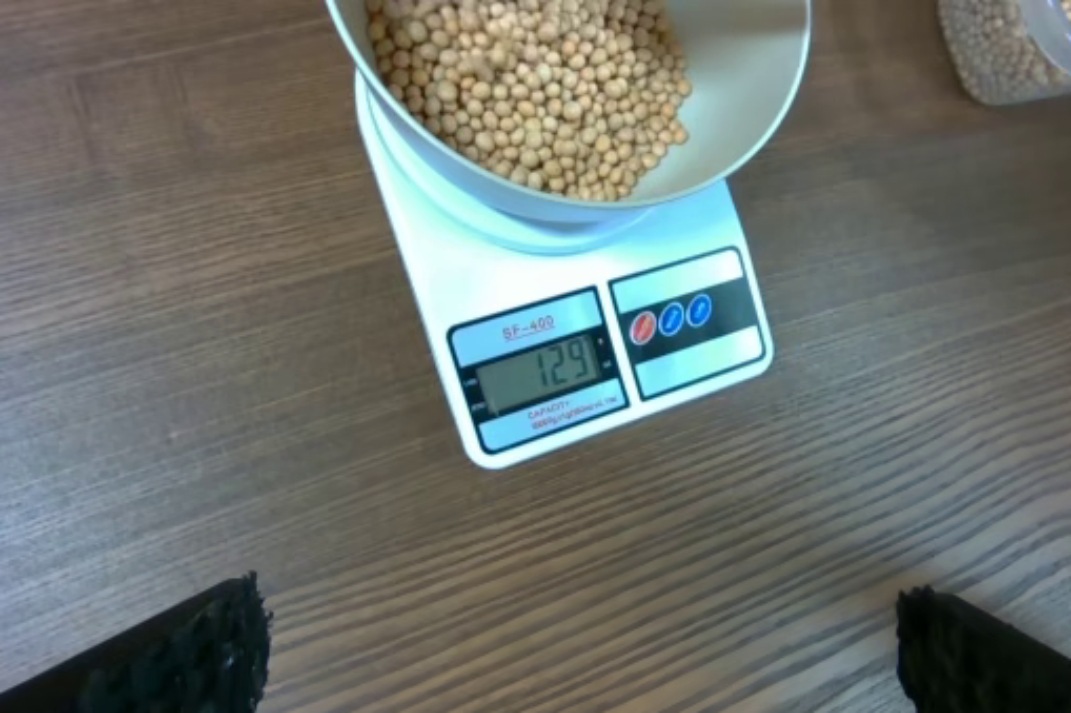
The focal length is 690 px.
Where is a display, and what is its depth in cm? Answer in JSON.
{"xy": [552, 369], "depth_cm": 29.3}
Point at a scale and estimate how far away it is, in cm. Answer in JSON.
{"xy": [594, 318], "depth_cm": 29.8}
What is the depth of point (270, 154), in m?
0.286
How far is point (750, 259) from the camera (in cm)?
32.1
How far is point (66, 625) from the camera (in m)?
0.248
